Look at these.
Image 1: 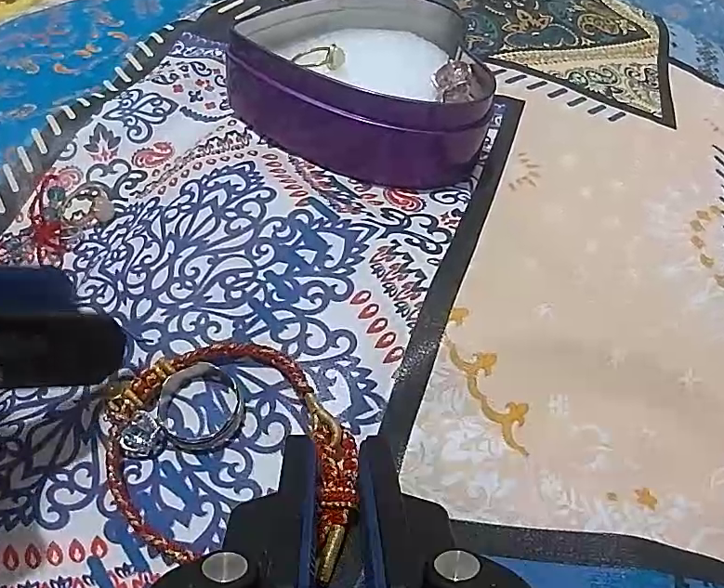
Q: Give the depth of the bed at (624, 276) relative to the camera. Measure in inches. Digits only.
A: 6.8
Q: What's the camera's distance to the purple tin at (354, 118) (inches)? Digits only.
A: 7.1
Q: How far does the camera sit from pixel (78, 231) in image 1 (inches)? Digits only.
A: 7.5
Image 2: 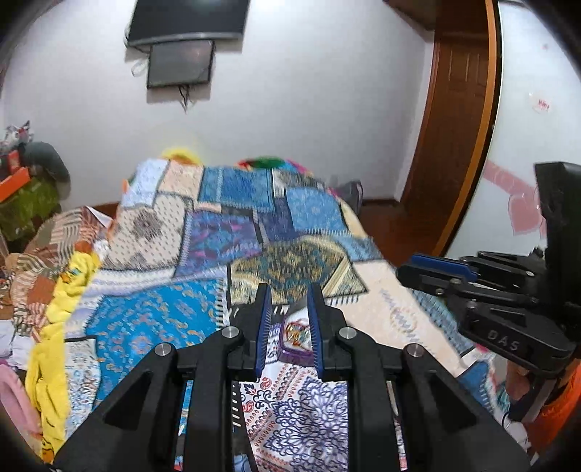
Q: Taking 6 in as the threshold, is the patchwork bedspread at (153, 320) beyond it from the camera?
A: Yes.
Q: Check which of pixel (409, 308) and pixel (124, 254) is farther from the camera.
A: pixel (124, 254)
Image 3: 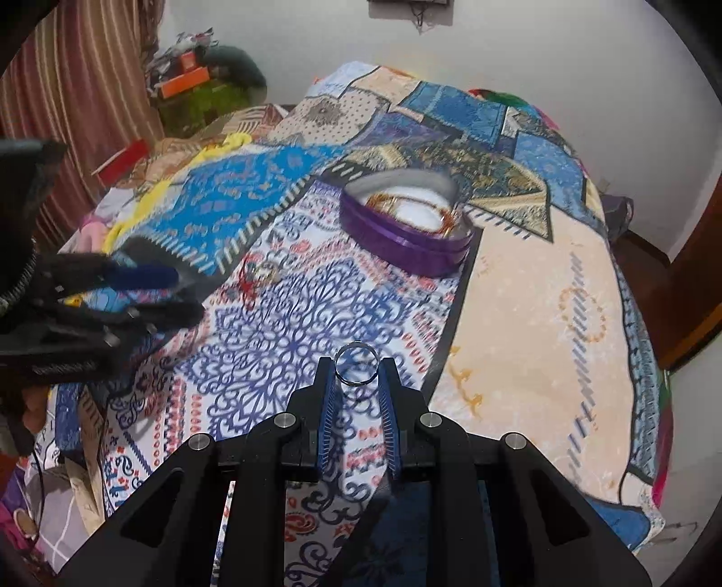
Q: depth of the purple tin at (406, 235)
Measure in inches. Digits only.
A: 6.7
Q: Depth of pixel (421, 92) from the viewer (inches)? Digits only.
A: 23.3
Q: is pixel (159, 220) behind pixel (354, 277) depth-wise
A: Yes.
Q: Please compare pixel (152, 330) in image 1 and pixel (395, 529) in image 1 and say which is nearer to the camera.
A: pixel (395, 529) in image 1
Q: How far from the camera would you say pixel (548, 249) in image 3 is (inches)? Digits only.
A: 8.2
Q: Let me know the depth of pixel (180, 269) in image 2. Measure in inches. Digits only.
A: 16.9
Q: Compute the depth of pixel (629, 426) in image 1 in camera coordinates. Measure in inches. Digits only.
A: 4.9
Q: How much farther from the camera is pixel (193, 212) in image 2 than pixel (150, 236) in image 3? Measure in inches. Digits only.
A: 14.5
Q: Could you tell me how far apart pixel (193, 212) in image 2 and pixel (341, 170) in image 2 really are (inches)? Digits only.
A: 59.0
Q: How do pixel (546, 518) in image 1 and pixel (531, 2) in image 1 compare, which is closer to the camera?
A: pixel (546, 518) in image 1
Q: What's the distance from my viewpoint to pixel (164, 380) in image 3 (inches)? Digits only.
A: 5.3
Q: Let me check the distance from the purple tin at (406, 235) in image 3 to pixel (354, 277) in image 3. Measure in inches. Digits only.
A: 1.7
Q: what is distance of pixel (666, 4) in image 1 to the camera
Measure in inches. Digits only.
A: 21.1
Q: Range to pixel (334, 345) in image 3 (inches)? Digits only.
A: 6.0
